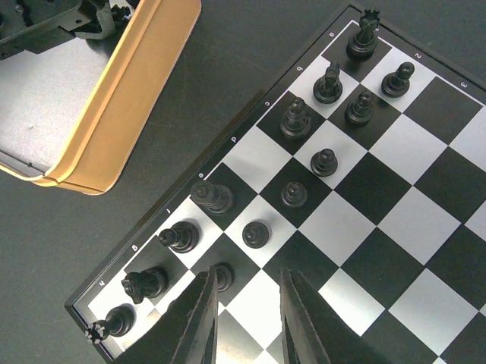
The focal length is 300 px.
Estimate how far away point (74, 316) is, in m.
0.190
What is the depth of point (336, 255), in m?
0.169
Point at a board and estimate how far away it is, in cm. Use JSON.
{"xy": [385, 238], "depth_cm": 16.6}
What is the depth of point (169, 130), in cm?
21.9
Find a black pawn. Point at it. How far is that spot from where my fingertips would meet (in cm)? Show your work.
Where the fingertips would meet: pixel (248, 286), depth ≈ 9.6 cm
Black pawn: pixel (396, 83), depth ≈ 17.3 cm
Forward = object depth − fingertip depth = 17.3 − 9.6 = 7.7 cm
Right of the fingertips ≈ 8.9 cm
Down from the fingertips ≈ -9.1 cm
Total distance = √(forward² + right² + down²) = √(7.7² + 8.9² + (-9.1)²) = 14.9 cm
